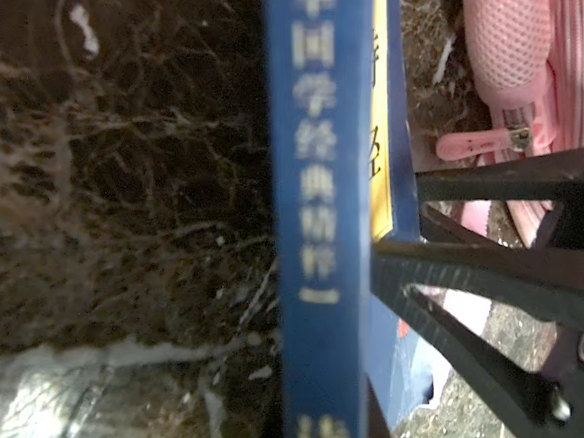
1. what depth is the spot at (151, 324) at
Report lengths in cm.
That's 12.1 centimeters.
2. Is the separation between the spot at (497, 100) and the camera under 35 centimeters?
yes
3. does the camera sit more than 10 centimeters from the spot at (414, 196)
yes
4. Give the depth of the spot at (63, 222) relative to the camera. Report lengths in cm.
10.0 centimeters, roughly.
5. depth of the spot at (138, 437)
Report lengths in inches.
5.0 inches.
